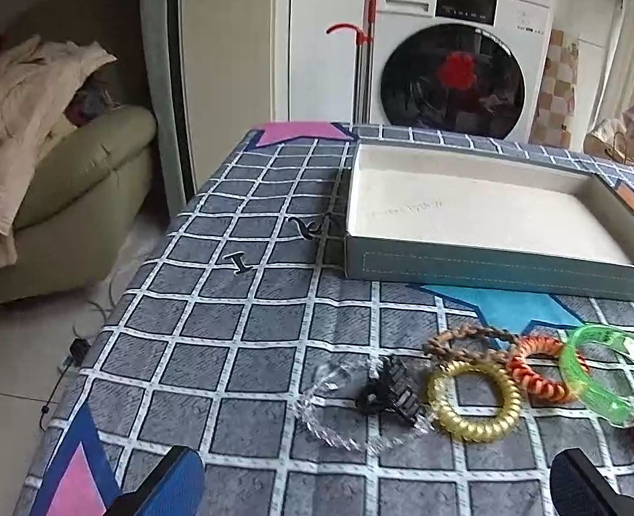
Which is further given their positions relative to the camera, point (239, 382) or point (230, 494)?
point (239, 382)

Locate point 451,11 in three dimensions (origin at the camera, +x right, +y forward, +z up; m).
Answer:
(0.391, 1.123, 0.819)

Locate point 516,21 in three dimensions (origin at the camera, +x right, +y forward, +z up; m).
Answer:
(0.611, 1.104, 0.822)

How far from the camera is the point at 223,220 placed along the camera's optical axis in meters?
0.376

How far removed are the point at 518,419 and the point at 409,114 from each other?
1.315 metres

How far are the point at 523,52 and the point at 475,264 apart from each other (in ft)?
4.198

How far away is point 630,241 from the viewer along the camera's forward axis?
1.094 feet

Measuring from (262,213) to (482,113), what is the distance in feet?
3.922

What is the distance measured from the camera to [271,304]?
27.6cm

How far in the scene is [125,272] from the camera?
1.259 meters

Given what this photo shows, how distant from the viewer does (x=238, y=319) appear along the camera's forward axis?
0.266 m

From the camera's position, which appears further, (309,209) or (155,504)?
(309,209)

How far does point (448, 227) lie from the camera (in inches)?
13.51

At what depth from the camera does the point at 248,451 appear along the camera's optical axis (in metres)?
0.186

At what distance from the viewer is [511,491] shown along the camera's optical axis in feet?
0.508

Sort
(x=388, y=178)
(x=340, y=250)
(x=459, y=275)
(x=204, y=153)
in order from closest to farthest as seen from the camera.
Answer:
(x=459, y=275) → (x=340, y=250) → (x=388, y=178) → (x=204, y=153)

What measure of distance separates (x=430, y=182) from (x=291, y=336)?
0.259 m

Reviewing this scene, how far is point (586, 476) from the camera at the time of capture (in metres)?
0.072

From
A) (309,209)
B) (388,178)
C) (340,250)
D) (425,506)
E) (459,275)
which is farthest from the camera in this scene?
(388,178)

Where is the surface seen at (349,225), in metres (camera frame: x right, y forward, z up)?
(0.022, 0.289, 0.023)

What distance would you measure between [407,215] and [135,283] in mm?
235

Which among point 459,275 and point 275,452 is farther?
point 459,275

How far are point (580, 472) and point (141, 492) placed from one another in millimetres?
105
